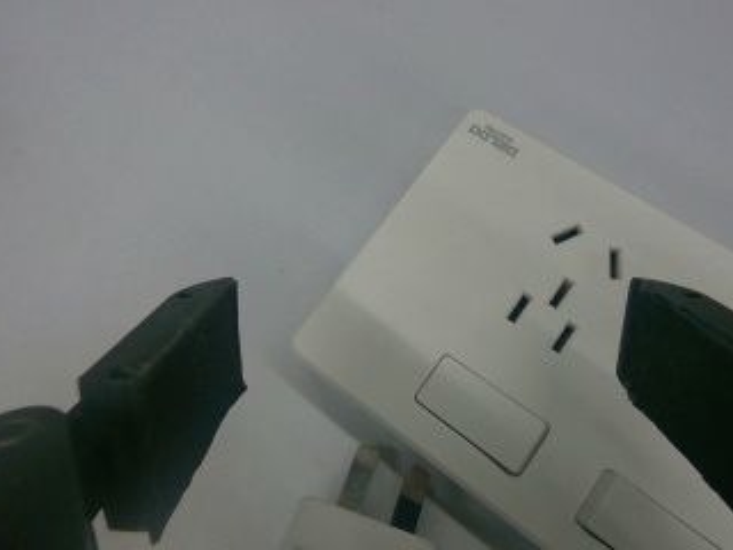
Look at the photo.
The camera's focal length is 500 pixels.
[INFO] the small white plug at <358, 516> z-depth: 4.4 inches
[INFO] range to the white rectangular plastic power strip at <539, 333>: 4.7 inches
[INFO] the spot at pixel <695, 145> distance from viewpoint: 5.9 inches
